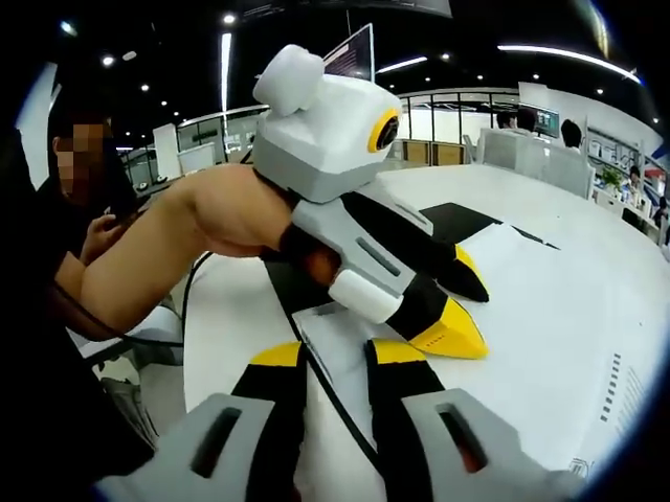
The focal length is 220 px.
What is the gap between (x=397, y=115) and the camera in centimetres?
9.7

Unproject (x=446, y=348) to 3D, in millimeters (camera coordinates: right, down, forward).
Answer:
(58, 54, 97)

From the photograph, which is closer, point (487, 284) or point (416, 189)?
point (487, 284)

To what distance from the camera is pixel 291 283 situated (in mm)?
187

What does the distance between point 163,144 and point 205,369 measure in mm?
6347

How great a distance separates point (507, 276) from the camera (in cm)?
15.7

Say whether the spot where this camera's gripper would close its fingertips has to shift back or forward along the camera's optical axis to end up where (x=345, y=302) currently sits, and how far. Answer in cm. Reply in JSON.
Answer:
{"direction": "back", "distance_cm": 2.6}

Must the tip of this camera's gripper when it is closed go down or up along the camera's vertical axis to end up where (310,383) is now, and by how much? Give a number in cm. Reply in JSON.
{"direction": "down", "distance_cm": 1.9}

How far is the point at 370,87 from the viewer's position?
3.16 inches

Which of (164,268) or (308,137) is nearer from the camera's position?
(308,137)

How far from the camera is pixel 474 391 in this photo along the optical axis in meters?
0.08

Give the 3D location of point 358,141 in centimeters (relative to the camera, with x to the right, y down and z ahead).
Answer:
(1.0, -4.7, 8.9)

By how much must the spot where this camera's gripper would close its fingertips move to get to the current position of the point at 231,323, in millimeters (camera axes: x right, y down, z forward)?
(-90, 2, 19)

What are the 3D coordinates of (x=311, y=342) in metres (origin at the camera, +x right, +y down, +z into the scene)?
(-0.015, 0.058, 0.125)

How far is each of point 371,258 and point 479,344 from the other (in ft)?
0.26

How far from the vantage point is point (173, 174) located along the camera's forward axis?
4.22 m

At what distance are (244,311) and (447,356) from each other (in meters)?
0.15

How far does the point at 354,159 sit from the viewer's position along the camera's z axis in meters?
0.10

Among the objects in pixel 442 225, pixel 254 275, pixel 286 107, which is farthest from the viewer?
pixel 442 225

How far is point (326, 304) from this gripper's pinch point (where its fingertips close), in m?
0.03

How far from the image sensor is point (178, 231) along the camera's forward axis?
0.383 feet

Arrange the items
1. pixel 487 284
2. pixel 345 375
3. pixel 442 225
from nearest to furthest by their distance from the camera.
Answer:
pixel 345 375, pixel 487 284, pixel 442 225

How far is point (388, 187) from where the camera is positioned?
18.02 inches

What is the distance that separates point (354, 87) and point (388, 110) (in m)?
0.02

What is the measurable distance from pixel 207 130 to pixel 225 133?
54.3cm

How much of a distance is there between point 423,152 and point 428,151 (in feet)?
0.55

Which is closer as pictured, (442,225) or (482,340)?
(482,340)
